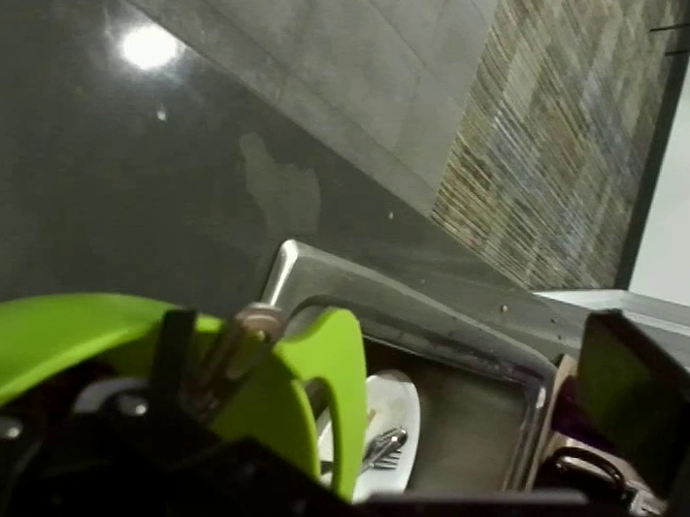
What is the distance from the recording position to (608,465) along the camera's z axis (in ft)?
2.711

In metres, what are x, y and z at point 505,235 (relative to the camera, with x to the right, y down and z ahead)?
(0.659, -0.097, 3.080)

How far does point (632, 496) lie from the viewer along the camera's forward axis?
81.5cm

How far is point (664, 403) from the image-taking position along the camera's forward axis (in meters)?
0.136

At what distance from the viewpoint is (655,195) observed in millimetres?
4966

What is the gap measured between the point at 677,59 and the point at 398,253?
5152 millimetres

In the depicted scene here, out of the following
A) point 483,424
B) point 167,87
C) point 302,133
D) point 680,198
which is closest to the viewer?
point 167,87

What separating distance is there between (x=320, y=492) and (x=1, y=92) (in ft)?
0.559

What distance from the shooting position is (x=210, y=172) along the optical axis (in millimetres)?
284

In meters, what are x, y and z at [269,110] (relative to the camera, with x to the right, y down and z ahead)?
(-0.033, -0.065, 0.308)

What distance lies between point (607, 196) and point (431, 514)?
4555 millimetres

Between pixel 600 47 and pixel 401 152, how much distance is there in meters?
1.837

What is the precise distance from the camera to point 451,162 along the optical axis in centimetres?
247.1

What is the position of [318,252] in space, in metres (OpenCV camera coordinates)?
(-0.014, -0.003, 0.366)

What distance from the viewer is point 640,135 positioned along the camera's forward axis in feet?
15.262

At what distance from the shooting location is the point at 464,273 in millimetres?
543

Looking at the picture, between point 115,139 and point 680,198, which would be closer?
point 115,139

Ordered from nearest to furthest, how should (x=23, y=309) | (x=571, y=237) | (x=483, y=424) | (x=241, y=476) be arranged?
(x=241, y=476)
(x=23, y=309)
(x=483, y=424)
(x=571, y=237)

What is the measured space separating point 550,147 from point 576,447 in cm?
260.6

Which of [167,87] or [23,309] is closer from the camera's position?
[23,309]

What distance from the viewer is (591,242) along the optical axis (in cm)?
435.2

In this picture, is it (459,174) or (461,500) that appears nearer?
(461,500)

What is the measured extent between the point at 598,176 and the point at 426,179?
2089 mm
